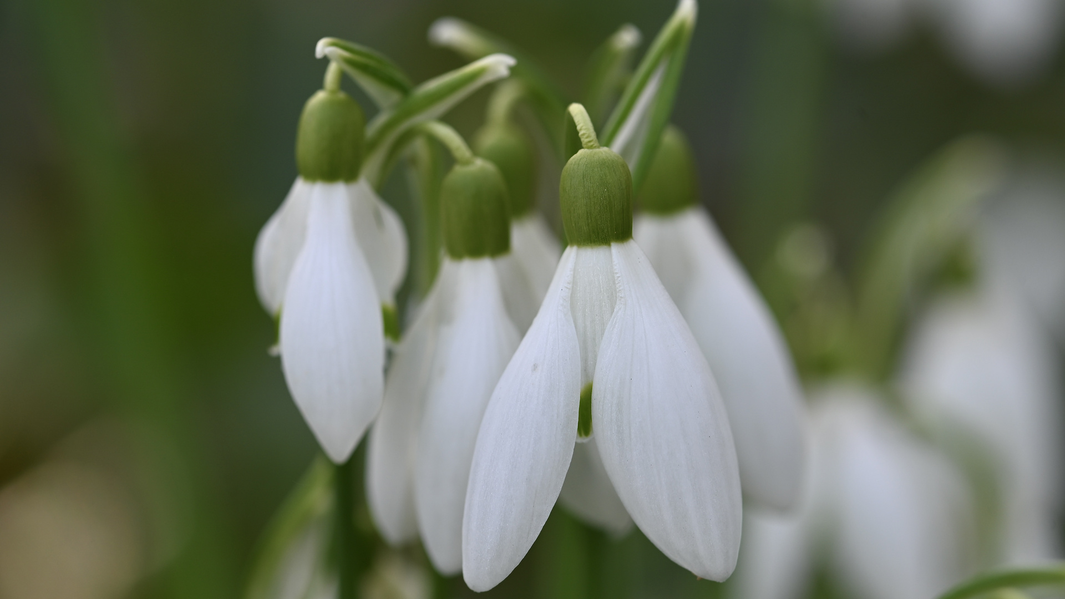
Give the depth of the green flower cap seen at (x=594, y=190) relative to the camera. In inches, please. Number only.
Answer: 4.0
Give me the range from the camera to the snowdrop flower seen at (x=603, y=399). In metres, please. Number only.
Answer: 0.099
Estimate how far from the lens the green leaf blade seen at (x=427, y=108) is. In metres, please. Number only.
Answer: 0.111
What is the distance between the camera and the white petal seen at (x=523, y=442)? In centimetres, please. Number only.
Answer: 9.8
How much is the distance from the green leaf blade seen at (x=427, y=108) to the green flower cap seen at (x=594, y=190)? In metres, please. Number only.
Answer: 0.017
